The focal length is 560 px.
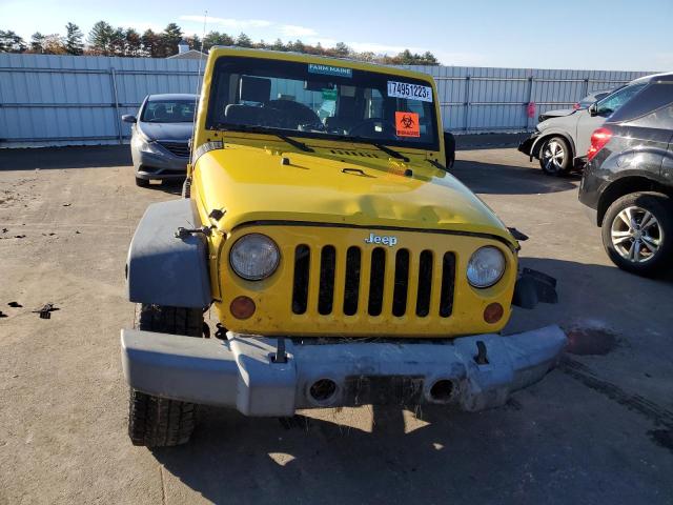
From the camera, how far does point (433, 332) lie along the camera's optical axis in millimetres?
2736

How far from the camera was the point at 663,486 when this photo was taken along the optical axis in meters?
2.74

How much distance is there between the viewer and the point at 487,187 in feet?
34.7

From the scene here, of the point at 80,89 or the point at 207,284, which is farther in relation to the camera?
the point at 80,89

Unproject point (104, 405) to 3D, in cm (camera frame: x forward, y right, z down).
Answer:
(328, -135, 89)

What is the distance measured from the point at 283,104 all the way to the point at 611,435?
9.79 feet

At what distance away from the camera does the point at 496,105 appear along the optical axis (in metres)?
20.4

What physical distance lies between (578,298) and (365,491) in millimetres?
3369

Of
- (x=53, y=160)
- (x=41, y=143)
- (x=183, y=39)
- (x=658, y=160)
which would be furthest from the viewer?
(x=183, y=39)

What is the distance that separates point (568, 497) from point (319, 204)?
183 cm

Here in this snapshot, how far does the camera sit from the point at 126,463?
2.79m

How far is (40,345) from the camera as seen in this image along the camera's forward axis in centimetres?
396

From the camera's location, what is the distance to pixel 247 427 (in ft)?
10.3

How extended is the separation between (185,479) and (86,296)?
273cm

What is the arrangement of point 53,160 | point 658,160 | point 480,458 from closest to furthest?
point 480,458 → point 658,160 → point 53,160

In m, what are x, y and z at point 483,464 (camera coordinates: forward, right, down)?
(2.90, 0.76, 1.09)

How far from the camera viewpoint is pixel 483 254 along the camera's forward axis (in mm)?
2734

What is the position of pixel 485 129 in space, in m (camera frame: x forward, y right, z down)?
(20.45, 5.43, -4.47)

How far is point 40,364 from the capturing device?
370 cm

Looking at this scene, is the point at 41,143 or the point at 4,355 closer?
the point at 4,355

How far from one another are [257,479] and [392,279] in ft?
3.87

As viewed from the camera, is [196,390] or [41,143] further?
[41,143]

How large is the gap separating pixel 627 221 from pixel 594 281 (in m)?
0.78
